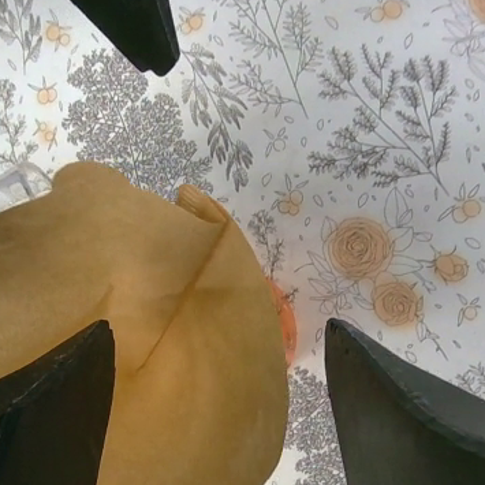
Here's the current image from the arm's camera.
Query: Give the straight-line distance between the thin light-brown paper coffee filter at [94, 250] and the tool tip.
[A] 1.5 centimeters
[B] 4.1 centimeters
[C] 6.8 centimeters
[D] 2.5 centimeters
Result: B
